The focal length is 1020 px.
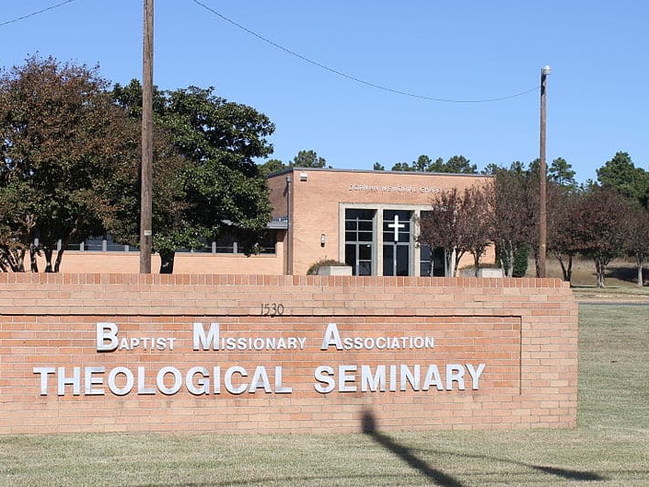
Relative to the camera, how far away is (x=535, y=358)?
38.0 feet

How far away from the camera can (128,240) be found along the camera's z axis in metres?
33.2

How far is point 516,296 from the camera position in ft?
37.9

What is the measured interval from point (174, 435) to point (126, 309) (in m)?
1.39

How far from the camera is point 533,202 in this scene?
181 ft

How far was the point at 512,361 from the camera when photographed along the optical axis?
11542 millimetres

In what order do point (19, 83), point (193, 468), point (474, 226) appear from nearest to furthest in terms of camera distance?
point (193, 468), point (19, 83), point (474, 226)

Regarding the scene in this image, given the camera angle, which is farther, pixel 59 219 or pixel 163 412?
pixel 59 219

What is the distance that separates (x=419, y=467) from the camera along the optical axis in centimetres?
898

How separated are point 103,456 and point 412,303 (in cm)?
388

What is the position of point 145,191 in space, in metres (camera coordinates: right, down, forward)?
(-3.21, -0.93, 18.20)

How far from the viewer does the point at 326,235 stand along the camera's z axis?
179 feet

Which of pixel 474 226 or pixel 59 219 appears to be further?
pixel 474 226

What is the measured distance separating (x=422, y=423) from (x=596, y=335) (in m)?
17.0

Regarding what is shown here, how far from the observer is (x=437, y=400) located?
1130 centimetres

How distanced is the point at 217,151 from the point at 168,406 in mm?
35554

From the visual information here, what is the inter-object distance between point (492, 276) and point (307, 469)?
172 inches

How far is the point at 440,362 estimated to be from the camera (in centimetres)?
1135

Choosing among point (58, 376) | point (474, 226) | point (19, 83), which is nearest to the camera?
point (58, 376)

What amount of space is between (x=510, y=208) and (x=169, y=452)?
149ft

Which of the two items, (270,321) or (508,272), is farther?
(508,272)

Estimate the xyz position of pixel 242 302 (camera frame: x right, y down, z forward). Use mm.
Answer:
(-872, 627, 10797)

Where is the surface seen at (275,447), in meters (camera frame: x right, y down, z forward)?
(-0.47, 1.99, 9.84)
